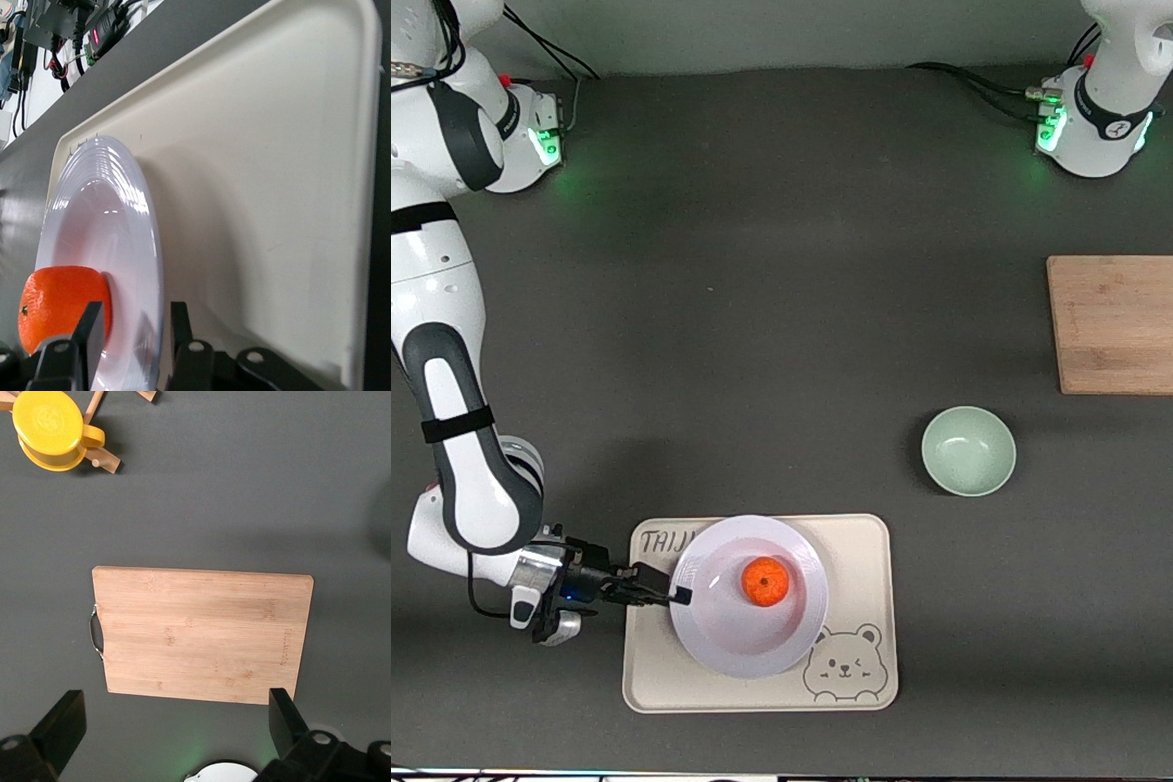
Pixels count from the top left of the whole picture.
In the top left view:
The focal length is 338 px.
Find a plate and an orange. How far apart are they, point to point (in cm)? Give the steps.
Plate: pixel (106, 223), depth ≈ 25.3 cm
Orange: pixel (56, 305), depth ≈ 21.1 cm
Gap across the image ≈ 5.5 cm
Depth gap = 25.3 - 21.1 = 4.2 cm
Total distance = √(gap across the image² + depth gap²) = √(5.5² + 4.2²) = 6.9 cm
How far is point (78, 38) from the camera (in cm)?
41.2
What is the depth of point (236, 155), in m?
0.169
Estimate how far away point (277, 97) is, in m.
0.152
